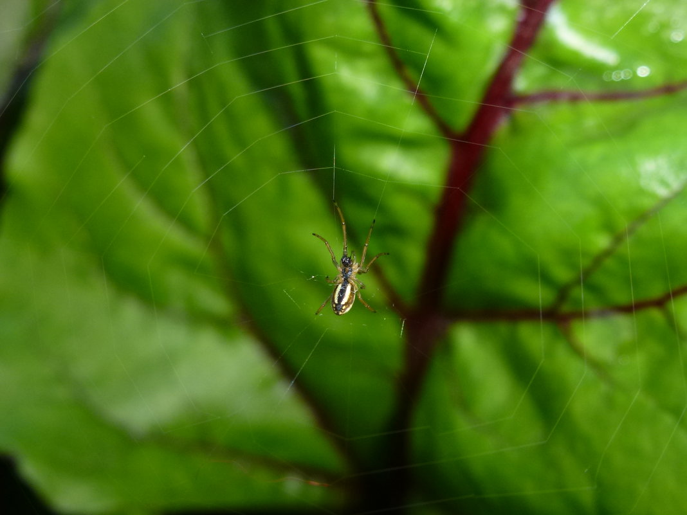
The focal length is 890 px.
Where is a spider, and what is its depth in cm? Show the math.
Position in the image: (347, 273)
Opposite edges: (337, 204), (344, 313)
Size in pixels = sqrt((344 - 337)^2 + (313 - 204)^2) = 109 px
Real size: about 1.2 cm
Distance = focal length * real size / size in pixels = 890 * 1.2 / 109 = 9.8 cm
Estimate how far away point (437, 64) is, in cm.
7.6
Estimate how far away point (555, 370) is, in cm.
7.6
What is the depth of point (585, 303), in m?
0.07
